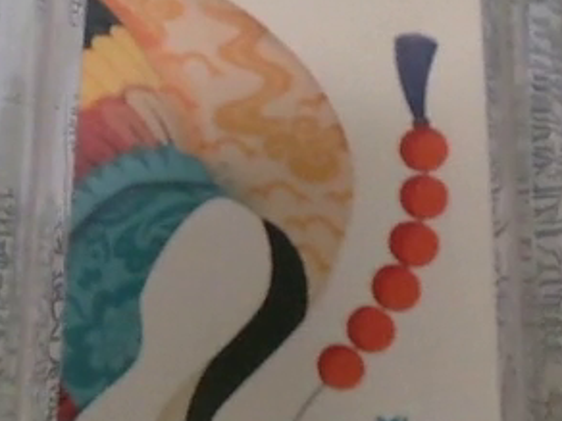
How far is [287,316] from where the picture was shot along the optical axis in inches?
2.49

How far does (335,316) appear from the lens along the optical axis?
64 millimetres

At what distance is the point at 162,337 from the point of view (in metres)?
0.062

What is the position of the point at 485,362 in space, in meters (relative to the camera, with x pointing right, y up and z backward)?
(0.017, -0.013, -0.065)

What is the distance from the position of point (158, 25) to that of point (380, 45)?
0.064 ft

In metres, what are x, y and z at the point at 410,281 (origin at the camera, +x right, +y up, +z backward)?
(0.011, -0.006, -0.065)

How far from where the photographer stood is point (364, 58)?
6.7cm

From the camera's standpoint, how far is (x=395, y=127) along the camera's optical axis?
0.217 feet

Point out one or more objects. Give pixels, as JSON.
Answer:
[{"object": "clear crane-label bottle", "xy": [276, 139]}]

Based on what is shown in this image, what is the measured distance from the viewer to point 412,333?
2.53 inches

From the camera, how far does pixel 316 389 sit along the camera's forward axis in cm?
6.3

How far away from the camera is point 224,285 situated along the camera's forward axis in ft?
0.206
